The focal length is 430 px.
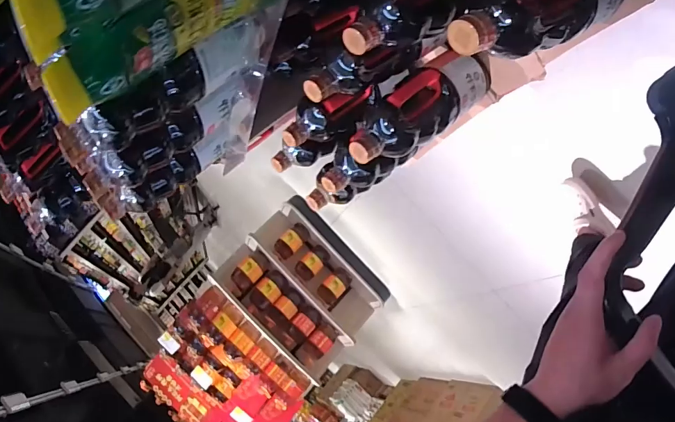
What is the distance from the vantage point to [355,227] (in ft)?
8.173

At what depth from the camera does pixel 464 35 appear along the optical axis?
1.028ft

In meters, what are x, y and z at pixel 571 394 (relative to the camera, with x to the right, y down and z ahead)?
(0.186, 0.154, 0.291)

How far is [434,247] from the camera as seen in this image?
2025mm

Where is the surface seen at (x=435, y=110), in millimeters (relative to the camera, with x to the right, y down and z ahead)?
(125, -136, 552)

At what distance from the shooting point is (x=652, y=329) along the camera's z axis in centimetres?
27.0

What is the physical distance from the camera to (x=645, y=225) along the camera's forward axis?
0.311 meters

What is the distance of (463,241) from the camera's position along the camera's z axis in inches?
71.57

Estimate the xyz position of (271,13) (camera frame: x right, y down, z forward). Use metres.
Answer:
(-0.086, -0.209, 0.429)

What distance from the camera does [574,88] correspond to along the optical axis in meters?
1.025

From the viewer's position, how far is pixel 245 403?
253.4cm

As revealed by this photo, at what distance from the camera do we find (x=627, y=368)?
26.7 centimetres

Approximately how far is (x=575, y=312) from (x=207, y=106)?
0.469 meters
